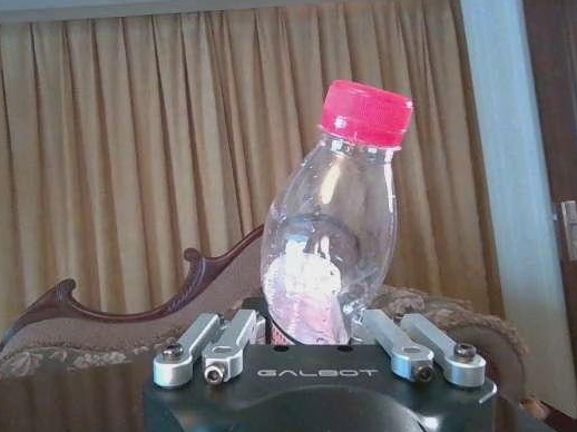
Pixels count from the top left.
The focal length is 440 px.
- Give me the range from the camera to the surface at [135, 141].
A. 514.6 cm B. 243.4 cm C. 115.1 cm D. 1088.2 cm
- B.
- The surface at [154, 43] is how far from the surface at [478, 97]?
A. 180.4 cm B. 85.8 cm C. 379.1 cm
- A.
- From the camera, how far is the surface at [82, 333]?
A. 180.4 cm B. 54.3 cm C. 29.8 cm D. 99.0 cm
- A.
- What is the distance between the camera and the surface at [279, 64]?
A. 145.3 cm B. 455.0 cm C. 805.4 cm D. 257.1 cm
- D.
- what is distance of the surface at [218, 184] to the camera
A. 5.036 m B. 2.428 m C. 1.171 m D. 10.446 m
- B.
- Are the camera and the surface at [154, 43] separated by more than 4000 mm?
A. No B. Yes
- A.
